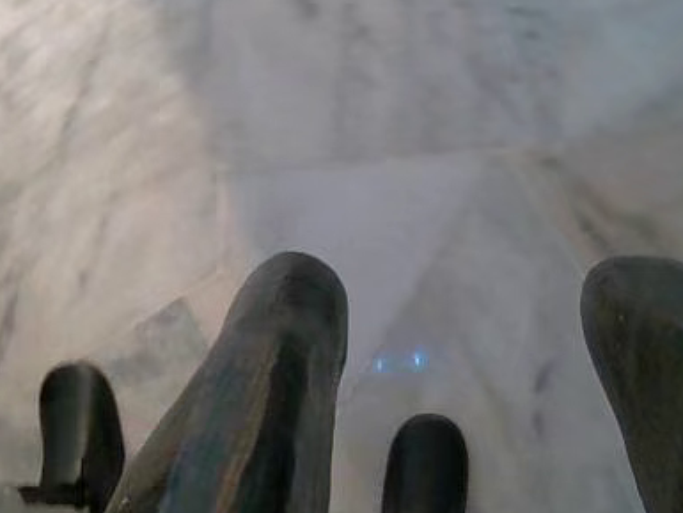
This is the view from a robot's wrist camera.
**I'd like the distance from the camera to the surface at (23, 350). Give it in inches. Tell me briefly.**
The range from the camera to the surface at (23, 350) is 27.9 inches.

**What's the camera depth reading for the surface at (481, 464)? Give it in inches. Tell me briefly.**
The surface at (481, 464) sits 24.8 inches from the camera.

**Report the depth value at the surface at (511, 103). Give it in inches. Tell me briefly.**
In camera coordinates, the surface at (511, 103) has a depth of 25.5 inches.

